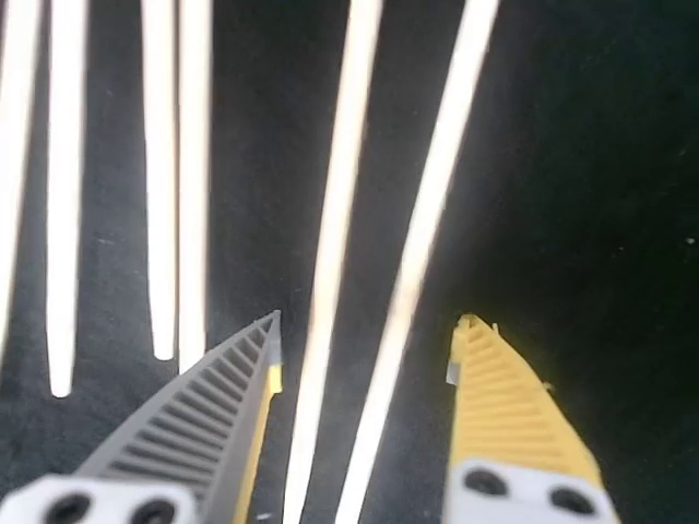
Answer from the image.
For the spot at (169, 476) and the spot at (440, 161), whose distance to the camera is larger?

the spot at (440, 161)

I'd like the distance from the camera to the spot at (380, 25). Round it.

approximately 0.11 m

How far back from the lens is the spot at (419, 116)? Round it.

approximately 0.11 m

